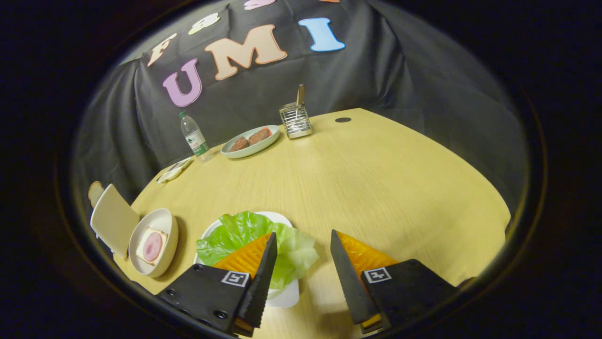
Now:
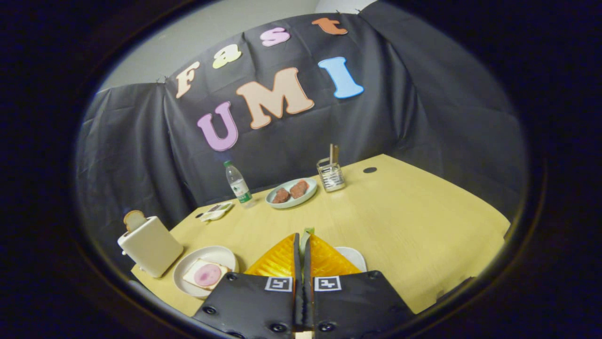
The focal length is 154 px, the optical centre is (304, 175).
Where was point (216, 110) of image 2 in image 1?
[182, 68]
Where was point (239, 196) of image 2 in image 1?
[194, 148]
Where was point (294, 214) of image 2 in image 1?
[249, 164]
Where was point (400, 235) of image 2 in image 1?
[379, 191]
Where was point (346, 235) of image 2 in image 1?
[306, 187]
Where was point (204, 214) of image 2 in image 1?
[163, 175]
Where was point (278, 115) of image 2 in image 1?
[246, 65]
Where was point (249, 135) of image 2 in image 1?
[213, 87]
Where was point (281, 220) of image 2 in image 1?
[235, 172]
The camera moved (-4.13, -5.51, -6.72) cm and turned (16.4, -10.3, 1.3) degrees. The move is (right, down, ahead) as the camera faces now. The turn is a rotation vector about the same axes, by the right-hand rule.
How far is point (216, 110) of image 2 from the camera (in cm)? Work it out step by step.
In image 1: (182, 68)
Lens distortion: too large to triangulate
Estimated depth: about 80.1 cm
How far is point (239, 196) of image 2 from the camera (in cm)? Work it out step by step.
In image 1: (194, 148)
Lens distortion: too large to triangulate
Estimated depth: about 59.5 cm
